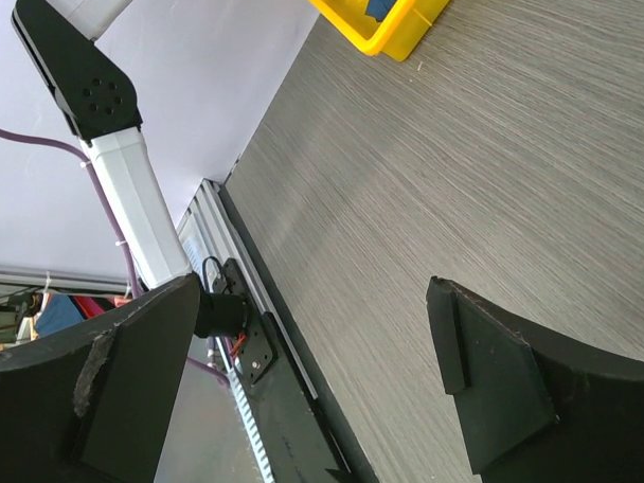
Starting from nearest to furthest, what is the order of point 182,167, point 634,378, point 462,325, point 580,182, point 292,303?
point 634,378 < point 462,325 < point 580,182 < point 292,303 < point 182,167

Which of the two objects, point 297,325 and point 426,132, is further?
point 297,325

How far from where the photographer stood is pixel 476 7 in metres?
0.414

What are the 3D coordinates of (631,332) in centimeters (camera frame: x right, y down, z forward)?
(21.1, 6.2, 28.1)

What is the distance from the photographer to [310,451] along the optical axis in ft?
1.560

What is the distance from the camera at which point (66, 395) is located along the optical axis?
7.3 cm

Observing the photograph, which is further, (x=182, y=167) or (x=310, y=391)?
(x=182, y=167)

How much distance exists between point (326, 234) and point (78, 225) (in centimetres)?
49.1

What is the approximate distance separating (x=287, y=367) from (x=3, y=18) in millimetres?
558

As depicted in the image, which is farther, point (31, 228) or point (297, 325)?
point (31, 228)

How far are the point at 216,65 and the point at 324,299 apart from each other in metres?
0.415

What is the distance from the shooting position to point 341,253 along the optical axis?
0.498 metres

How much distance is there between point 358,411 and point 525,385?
1.278 feet

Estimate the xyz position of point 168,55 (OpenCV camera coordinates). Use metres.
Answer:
(-0.229, -0.278, 0.612)

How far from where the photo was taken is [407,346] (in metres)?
0.410

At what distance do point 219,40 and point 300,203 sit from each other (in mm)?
290

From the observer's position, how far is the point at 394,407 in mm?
409

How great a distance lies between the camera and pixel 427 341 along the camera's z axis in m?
0.394

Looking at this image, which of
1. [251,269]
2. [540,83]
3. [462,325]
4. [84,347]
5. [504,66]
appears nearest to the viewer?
[84,347]

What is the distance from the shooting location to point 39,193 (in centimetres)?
66.8

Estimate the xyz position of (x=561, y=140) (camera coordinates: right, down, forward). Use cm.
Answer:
(19.5, -8.2, 33.4)

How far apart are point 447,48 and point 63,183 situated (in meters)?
0.618

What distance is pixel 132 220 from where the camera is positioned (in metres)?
0.451
